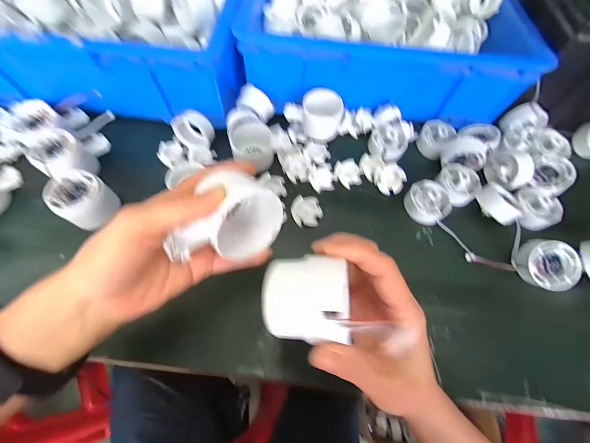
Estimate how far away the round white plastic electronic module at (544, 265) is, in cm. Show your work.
Edge pixels: (515, 266), (582, 266)
Physical span ~ 8.2 cm
Span in the image = 582 - 515 = 67 px
Focal length ~ 250 px
Depth = focal length * physical span / span in the image = 250 * 8.2 / 67 = 30.6 cm
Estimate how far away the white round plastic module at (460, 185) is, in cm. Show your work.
Edge pixels: (443, 166), (469, 203)
Physical span ~ 6.6 cm
Span in the image = sqrt((469 - 443)**2 + (203 - 166)**2) = 45 px
Depth = focal length * physical span / span in the image = 250 * 6.6 / 45 = 36.7 cm
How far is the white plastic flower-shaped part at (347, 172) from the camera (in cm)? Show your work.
Edge pixels: (337, 161), (349, 189)
Physical span ~ 4.6 cm
Span in the image = sqrt((349 - 337)**2 + (189 - 161)**2) = 30 px
Depth = focal length * physical span / span in the image = 250 * 4.6 / 30 = 38.3 cm
